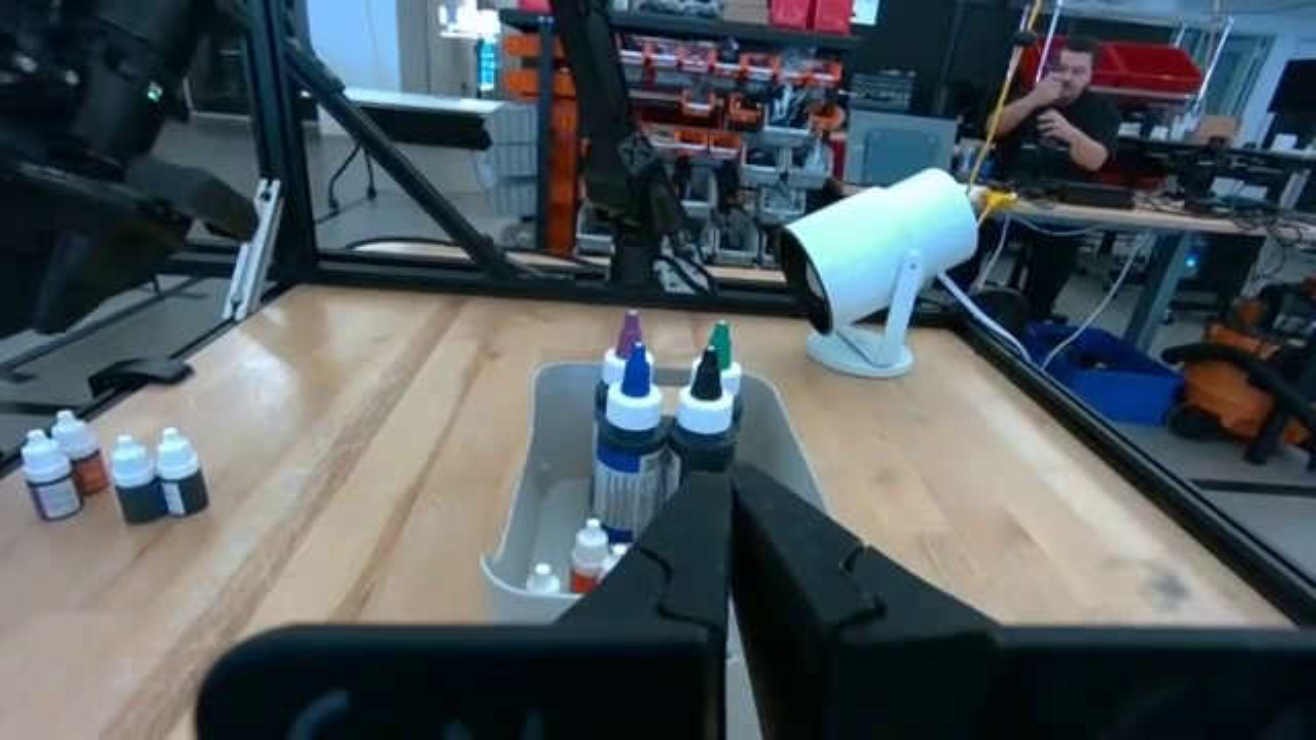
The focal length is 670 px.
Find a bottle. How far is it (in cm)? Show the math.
Position in the image: (48, 471)
Edge pixels: (35, 430), (61, 516)
Span in the image = sqrt((61 - 35)^2 + (516 - 430)^2) = 90 px
Actual span: about 4.8 cm
Distance = focal length * actual span / span in the image = 670 * 4.8 / 90 = 35.7 cm
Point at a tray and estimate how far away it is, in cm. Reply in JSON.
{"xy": [550, 502], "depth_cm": 39.9}
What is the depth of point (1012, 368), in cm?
64.0
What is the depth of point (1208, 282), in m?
3.430
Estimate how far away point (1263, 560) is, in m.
0.391
